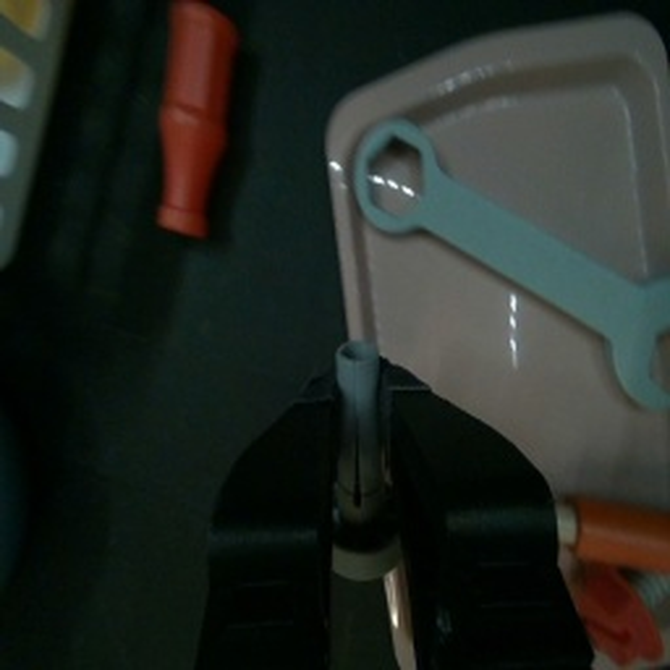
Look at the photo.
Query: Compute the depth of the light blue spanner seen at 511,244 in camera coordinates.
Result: About 15.9 cm from the camera.
